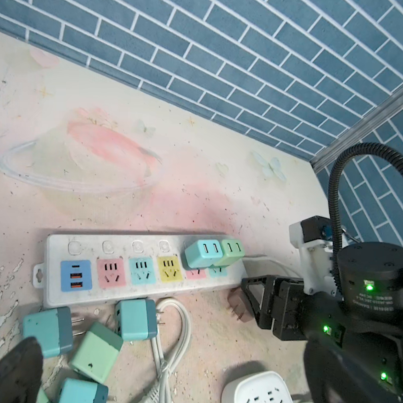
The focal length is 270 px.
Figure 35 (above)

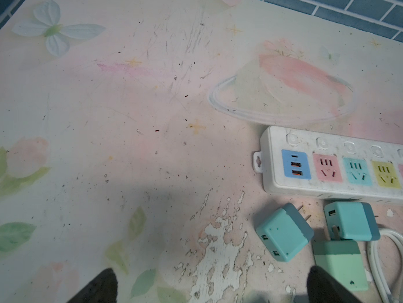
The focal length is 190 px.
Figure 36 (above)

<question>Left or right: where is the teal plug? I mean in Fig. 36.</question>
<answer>right</answer>
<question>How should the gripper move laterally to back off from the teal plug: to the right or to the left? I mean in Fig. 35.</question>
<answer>right</answer>
